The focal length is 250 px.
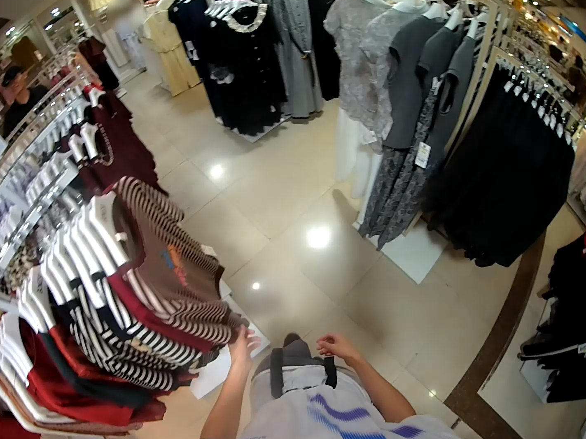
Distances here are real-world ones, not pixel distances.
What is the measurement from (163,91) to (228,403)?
385.2cm

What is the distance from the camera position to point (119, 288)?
33.8cm

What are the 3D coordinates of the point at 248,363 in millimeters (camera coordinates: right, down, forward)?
(-99, 343, 525)

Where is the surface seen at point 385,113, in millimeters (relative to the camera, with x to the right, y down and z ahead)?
(358, -404, 864)

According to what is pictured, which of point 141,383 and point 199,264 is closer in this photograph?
point 141,383

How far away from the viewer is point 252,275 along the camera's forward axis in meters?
1.637

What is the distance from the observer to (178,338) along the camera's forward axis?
16.00 inches

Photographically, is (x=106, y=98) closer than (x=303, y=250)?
Yes

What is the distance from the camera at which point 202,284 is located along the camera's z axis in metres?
0.739

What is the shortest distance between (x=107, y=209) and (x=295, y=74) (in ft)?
6.410

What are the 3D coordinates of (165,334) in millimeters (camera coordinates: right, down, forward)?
(-229, 209, 383)

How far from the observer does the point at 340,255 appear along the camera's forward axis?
1596 mm

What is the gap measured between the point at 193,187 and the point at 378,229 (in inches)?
63.68

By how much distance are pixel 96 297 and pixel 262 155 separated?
2.001 meters

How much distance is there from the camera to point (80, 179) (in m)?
0.497

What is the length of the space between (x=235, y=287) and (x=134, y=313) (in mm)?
1323

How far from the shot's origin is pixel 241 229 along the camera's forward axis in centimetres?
184.4

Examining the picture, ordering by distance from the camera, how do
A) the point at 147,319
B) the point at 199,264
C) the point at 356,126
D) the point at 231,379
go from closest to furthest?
the point at 147,319
the point at 231,379
the point at 199,264
the point at 356,126

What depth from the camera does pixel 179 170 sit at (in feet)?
7.448

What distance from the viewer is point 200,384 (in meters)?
1.225

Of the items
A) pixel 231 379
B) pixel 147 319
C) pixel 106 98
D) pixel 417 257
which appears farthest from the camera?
pixel 417 257

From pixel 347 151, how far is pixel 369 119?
418 millimetres

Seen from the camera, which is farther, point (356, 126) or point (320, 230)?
point (320, 230)
